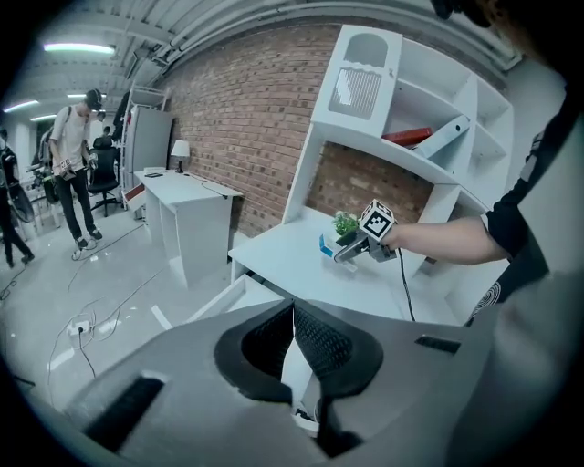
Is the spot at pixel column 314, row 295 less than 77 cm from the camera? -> Yes
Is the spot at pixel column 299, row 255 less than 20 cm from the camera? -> No
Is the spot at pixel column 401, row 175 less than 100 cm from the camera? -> Yes
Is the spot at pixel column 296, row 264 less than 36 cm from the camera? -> No
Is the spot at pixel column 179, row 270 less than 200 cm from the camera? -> Yes
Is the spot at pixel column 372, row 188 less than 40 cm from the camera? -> No
